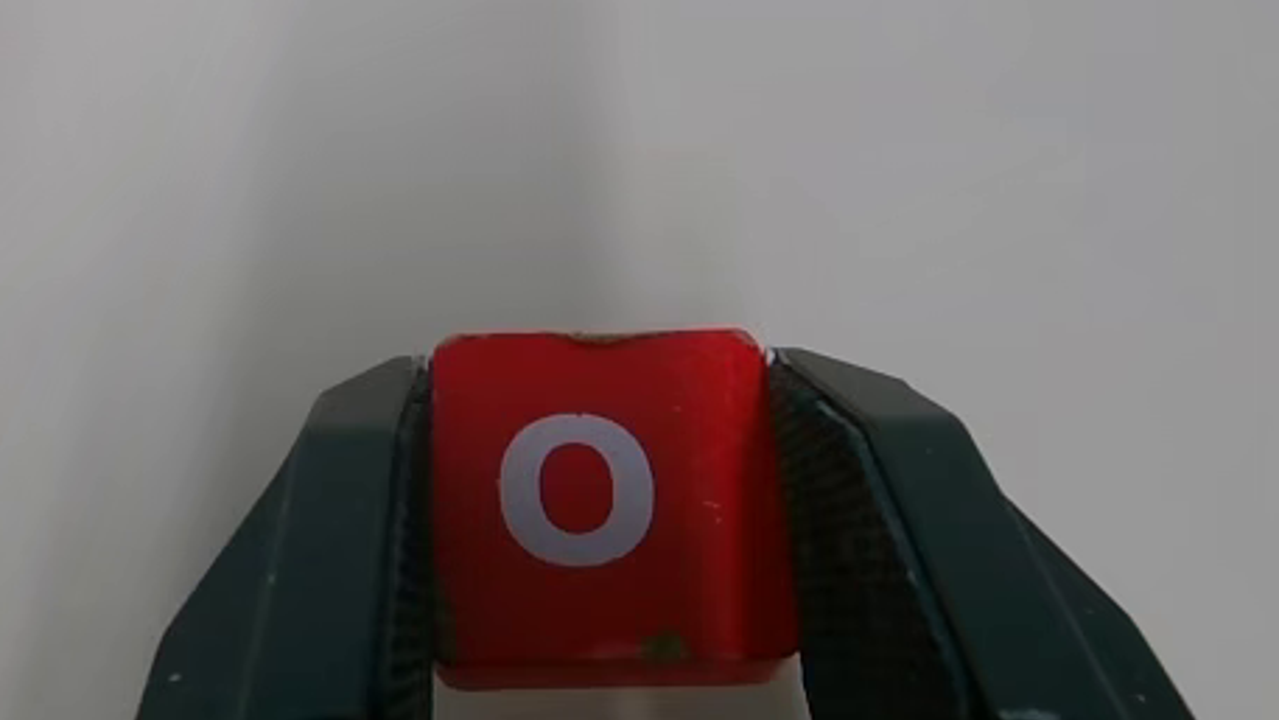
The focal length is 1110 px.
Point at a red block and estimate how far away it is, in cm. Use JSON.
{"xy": [608, 528], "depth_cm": 8.8}
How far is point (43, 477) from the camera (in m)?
0.13
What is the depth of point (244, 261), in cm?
14.5
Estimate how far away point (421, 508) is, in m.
0.08
